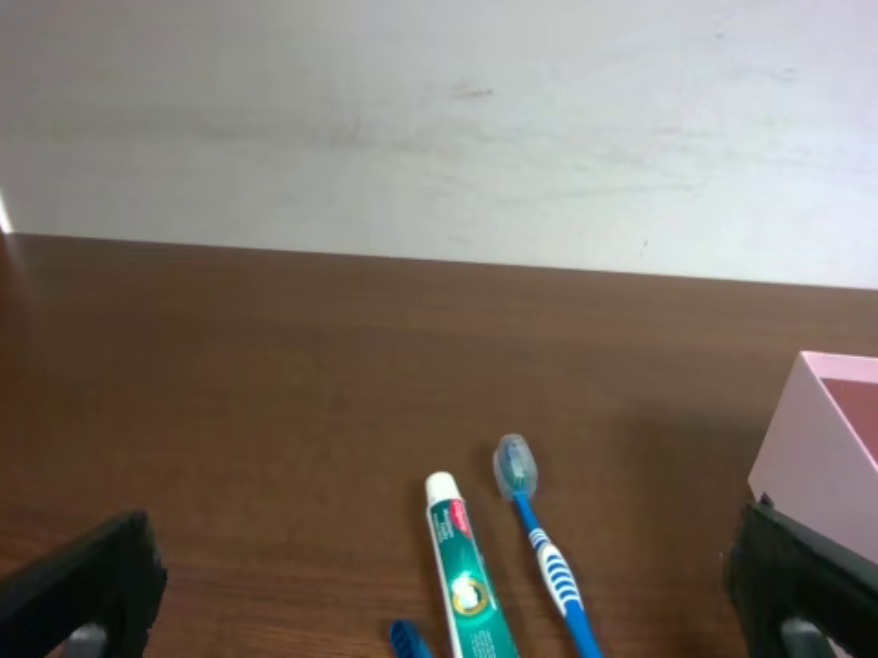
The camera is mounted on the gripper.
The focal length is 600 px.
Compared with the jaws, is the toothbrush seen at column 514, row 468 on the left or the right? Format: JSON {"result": "right"}
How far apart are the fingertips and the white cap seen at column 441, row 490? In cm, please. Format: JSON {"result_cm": 22.0}
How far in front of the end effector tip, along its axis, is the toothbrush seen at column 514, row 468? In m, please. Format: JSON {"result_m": 0.191}
